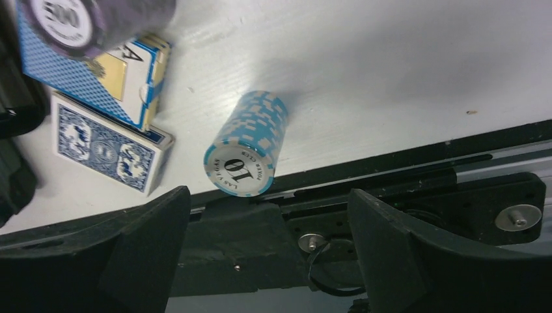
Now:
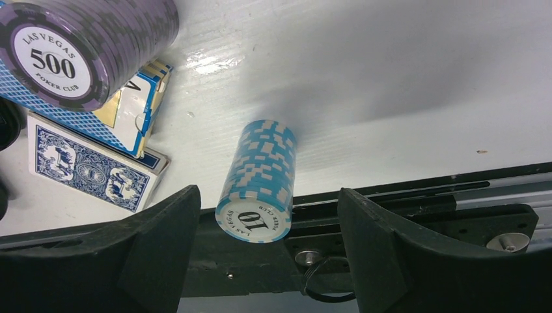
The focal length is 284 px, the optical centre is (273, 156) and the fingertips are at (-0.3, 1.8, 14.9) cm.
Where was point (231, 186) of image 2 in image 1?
[218, 136]
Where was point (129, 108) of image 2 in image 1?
[134, 80]
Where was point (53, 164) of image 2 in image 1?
[72, 143]
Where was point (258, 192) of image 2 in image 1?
[240, 137]
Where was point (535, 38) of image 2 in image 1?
out of view
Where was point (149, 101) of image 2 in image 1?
[151, 71]
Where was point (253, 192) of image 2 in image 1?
[235, 138]
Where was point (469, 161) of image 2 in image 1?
[459, 123]
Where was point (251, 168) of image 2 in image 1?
[238, 122]
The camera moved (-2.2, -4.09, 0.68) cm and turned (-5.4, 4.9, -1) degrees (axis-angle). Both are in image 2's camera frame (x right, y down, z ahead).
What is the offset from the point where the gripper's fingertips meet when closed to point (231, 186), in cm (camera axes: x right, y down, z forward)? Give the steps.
Same point in image 1: (218, 136)
Lens distortion: small
Without the rotation = (218, 136) rotated by (5.4, -4.9, 1) degrees = (192, 107)
Parallax in y = 107 − 186 = -79 px
Pixels from centre = 107 − 156 = -49 px
Depth = (focal length × move down − pixels from centre × move ahead) / parallax = (284 × (-4.09) − (-49) × 0.68) / (-79) = (-1161.56 − (-33.32)) / (-79) = -1128.24 / (-79) = 14.3 cm
Right of the camera = (x − centre x) × depth / focal length = (231 − 273) × 14.3 / 284 = -2.1 cm
Down from the camera = (y − centre y) × depth / focal length = (186 − 156) × 14.3 / 284 = 1.5 cm
From the fingertips = (right, down, depth) − fingertips = (-2.1, 1.5, 14.3) − (-0.3, 1.8, 14.9) = (-1.8, -0.3, -0.6) cm
Is that point where the fingertips would close? yes
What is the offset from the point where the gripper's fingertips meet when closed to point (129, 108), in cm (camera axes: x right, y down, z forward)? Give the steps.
Same point in image 1: (134, 80)
Lens distortion: small
Without the rotation = (134, 80) rotated by (5.4, -4.9, 1) degrees = (99, 43)
Parallax in y = 43 − 108 = -65 px
Pixels from centre = 43 − 156 = -113 px
Depth = (focal length × move down − pixels from centre × move ahead) / parallax = (284 × (-4.09) − (-113) × 0.68) / (-65) = (-1161.56 − (-76.84)) / (-65) = -1084.72 / (-65) = 16.7 cm
Right of the camera = (x − centre x) × depth / focal length = (129 − 273) × 16.7 / 284 = -8.5 cm
Down from the camera = (y − centre y) × depth / focal length = (108 − 156) × 16.7 / 284 = -2.8 cm
From the fingertips = (right, down, depth) − fingertips = (-8.5, -2.8, 16.7) − (-0.3, 1.8, 14.9) = (-8.2, -4.6, 1.8) cm
Is that point where the fingertips would close? no
